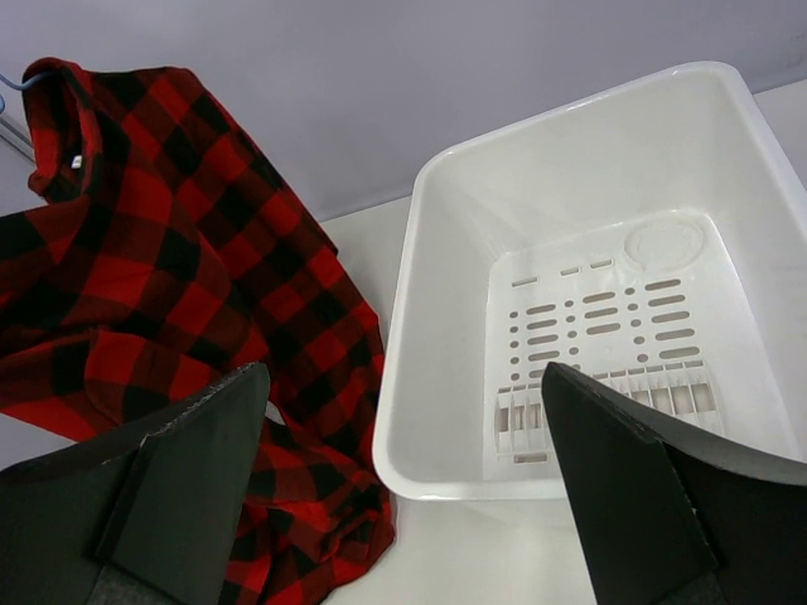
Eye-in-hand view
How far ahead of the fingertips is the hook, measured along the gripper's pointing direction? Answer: Approx. 28.5 cm
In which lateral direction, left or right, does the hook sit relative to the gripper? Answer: Left
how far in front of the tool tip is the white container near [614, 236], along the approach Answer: Approx. 30.8 cm
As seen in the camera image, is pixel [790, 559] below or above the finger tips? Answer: Below
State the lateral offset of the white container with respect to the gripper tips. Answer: Right: 21.9 cm
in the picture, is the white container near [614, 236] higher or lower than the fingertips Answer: Higher
